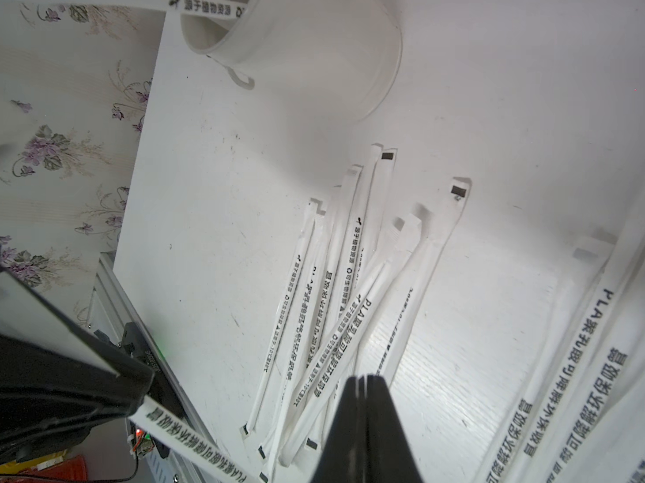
How far are the tips of the gripper jaws from the white storage container seen at (x=309, y=42) (inches)?
roughly 6.4 in
